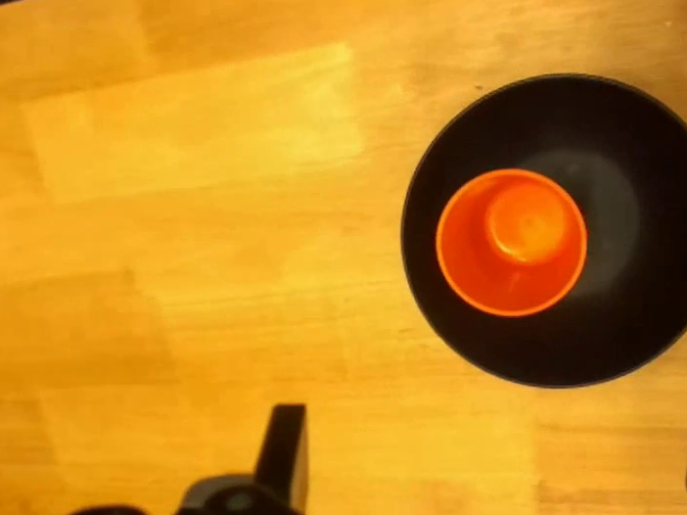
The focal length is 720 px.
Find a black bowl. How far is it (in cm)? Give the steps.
Pixel: (651, 284)
Edges: (563, 74), (563, 387)
Size in pixels = 387 - 74 = 313 px
True size ≈ 17.3 cm
Distance = focal length * true size / size in pixels = 720 * 17.3 / 313 = 39.8 cm
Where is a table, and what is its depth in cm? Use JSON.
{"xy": [161, 321], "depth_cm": 57.0}
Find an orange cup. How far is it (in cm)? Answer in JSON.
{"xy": [512, 244], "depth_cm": 46.1}
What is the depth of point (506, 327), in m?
0.458
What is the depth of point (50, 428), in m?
0.643
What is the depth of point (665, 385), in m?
0.468
